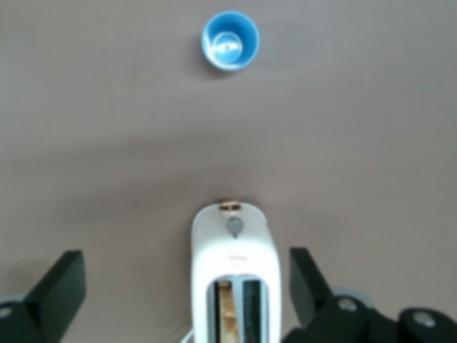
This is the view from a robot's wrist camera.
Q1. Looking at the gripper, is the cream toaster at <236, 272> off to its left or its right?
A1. Right.

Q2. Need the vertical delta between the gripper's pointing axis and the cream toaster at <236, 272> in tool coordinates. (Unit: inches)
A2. 7.2 inches down.

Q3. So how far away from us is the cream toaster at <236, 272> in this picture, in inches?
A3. Roughly 19.4 inches.

